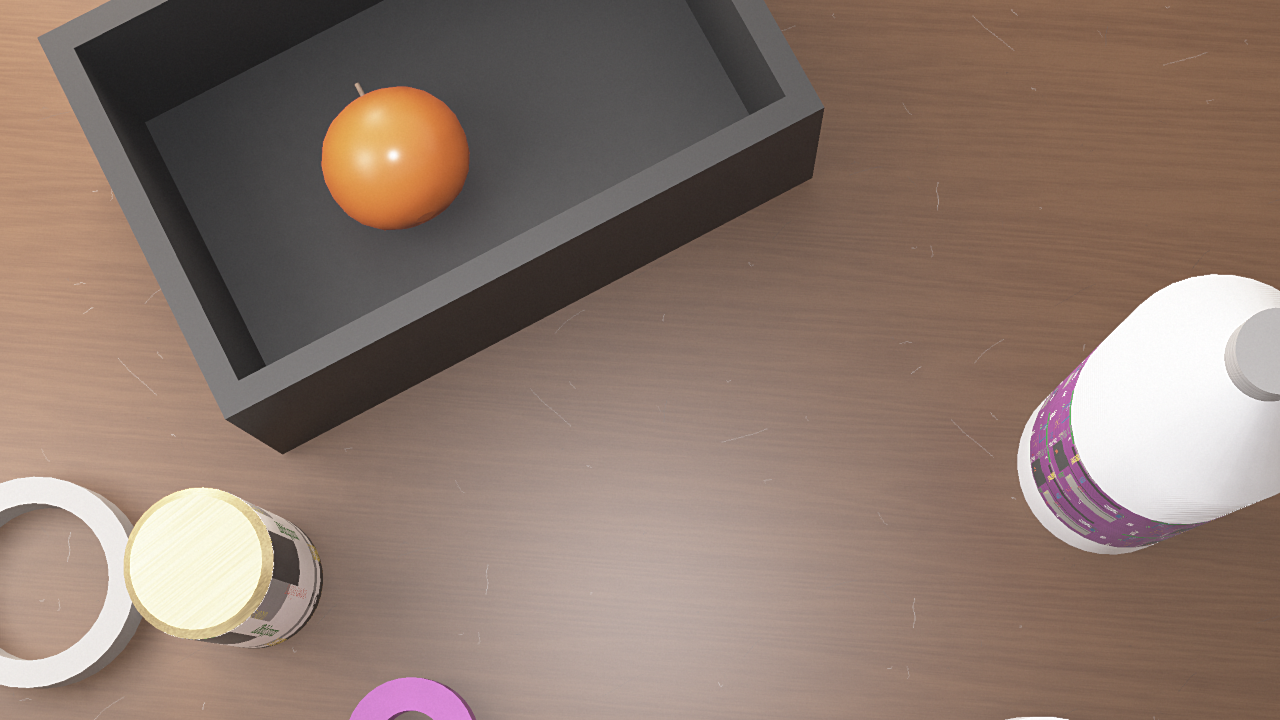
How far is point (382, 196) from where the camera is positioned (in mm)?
968

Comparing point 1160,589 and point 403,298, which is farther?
point 1160,589

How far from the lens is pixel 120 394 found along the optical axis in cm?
102.1

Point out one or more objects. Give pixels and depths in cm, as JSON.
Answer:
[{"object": "can", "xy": [221, 570], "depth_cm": 88.1}]

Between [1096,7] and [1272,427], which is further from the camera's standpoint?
[1096,7]

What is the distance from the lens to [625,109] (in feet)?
3.393

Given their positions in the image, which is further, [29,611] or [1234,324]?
[29,611]

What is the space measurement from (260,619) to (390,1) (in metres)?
0.337

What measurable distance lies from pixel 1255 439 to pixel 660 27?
42.7 cm

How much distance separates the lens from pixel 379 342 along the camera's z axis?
90.4 centimetres

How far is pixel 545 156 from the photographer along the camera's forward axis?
3.384 ft

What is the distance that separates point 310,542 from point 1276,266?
1.630 feet

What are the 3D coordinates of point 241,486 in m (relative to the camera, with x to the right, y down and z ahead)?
(-0.198, 0.063, 1.011)

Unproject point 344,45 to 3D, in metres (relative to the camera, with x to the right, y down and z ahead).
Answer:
(-0.152, -0.162, 1.046)

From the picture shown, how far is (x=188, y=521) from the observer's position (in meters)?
0.885

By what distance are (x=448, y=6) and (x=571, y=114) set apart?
0.284 feet

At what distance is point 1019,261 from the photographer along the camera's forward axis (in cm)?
101.6

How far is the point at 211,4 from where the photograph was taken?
0.956 m
